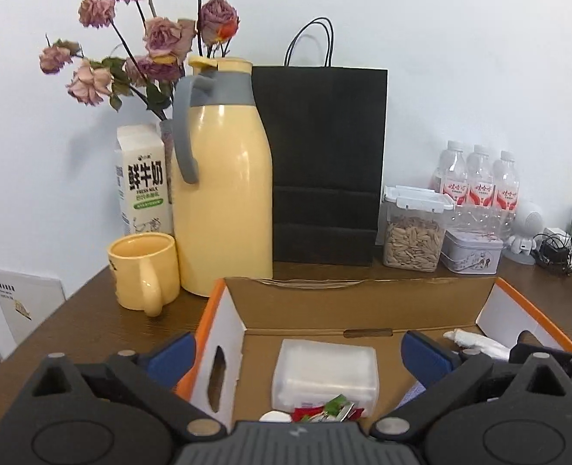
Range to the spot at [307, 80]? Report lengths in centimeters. 47.3 centimeters
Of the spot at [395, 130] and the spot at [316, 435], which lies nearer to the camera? the spot at [316, 435]
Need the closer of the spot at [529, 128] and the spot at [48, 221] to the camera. the spot at [529, 128]
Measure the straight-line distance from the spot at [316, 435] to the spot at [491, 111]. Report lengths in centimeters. 70.3 centimeters
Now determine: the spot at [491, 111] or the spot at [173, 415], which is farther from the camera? the spot at [491, 111]
